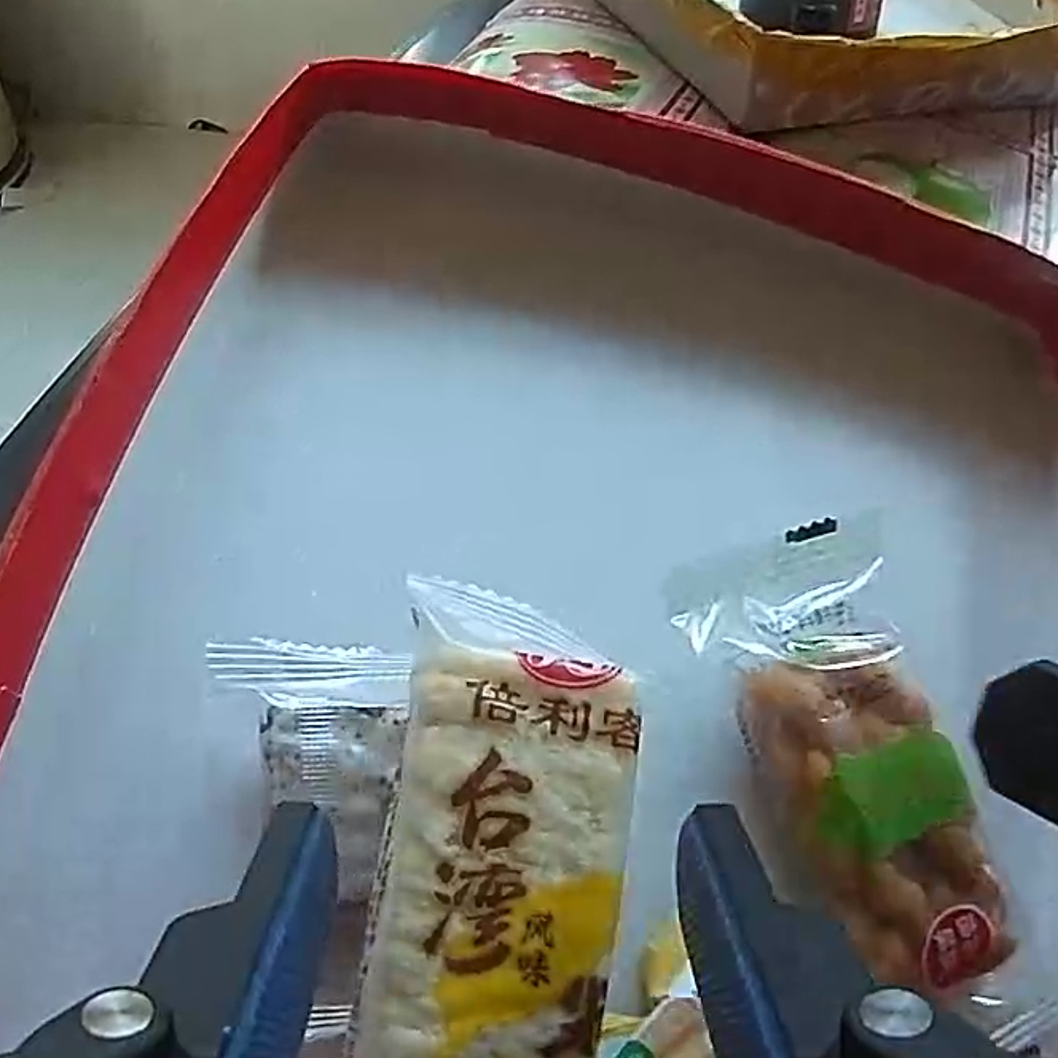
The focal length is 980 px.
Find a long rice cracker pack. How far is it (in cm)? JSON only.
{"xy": [502, 928], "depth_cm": 11.5}
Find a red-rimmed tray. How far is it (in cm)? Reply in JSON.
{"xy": [217, 195], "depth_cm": 18.4}
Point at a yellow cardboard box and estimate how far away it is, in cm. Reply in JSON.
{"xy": [928, 74], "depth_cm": 26.7}
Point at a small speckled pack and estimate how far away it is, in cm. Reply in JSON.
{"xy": [319, 744], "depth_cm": 14.4}
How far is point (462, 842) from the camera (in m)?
0.12
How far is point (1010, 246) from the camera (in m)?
0.20
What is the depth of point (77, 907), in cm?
14.0
